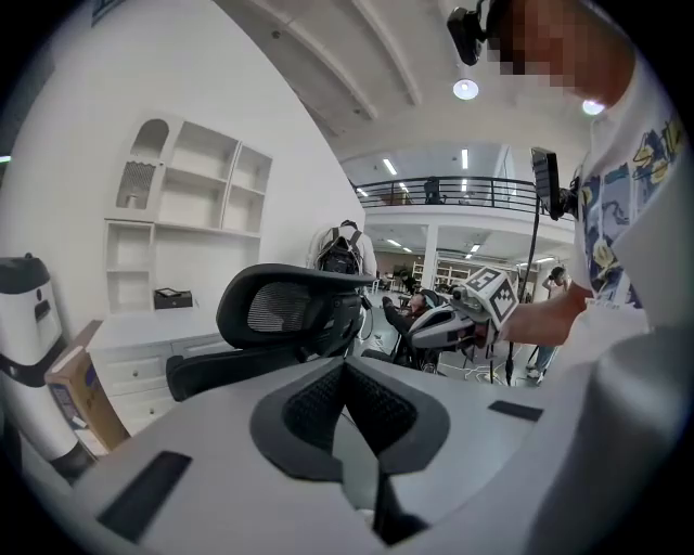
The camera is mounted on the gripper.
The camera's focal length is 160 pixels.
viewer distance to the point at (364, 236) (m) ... 1.31
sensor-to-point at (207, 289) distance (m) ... 1.05
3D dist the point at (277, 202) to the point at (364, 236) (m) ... 0.81
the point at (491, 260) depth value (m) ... 5.17
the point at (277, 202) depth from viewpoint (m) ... 1.27
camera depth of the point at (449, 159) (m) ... 4.24
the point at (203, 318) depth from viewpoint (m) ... 1.02
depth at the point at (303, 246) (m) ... 1.62
